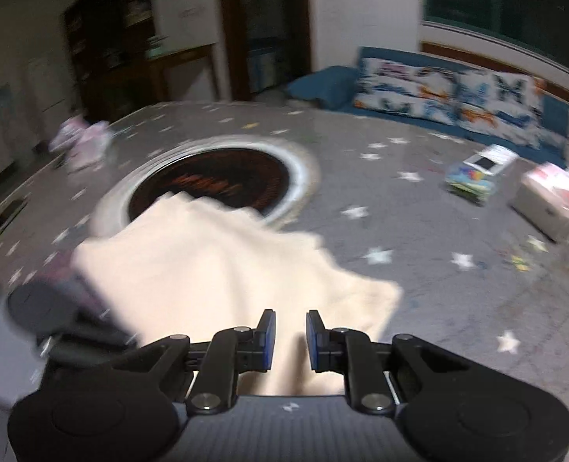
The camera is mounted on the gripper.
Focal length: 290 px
1. Which is the closer of the two, the spot at 143,22 or the pink packet at 84,144?
1. the spot at 143,22 2. the pink packet at 84,144
2. the pink packet at 84,144
2. How far into the scene is the spot at 157,129, counting from the camera?
1. 1.015 m 2. 0.609 m
2. 0.609 m
3. I need to know if the spot at 479,106 is closer than 0.93 m to the camera.
1. No 2. Yes
1. No
4. Estimate depth: the spot at 319,157.
1. 0.788 m 2. 0.422 m 3. 0.121 m 4. 0.226 m
2. 0.422 m
